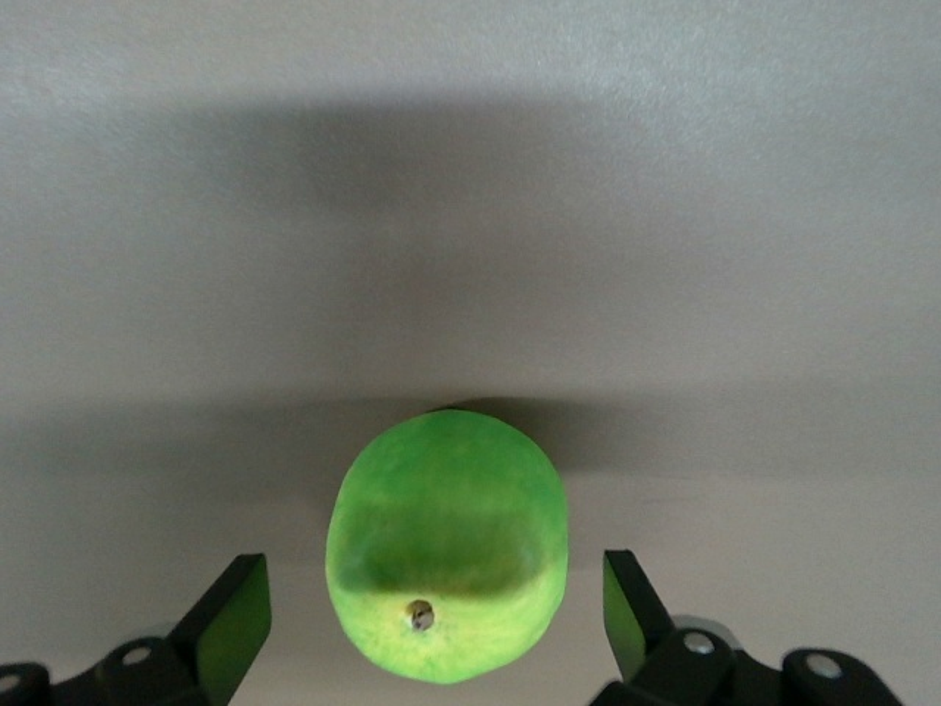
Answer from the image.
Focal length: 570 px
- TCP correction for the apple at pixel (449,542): Right: 0.004 m / up: 0.010 m
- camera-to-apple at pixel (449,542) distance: 0.154 m
